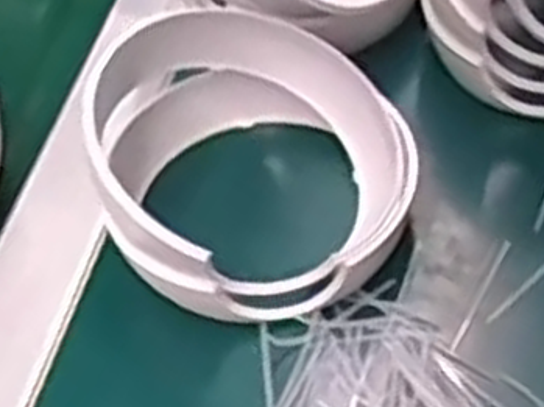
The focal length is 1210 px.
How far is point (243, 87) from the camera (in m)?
0.413
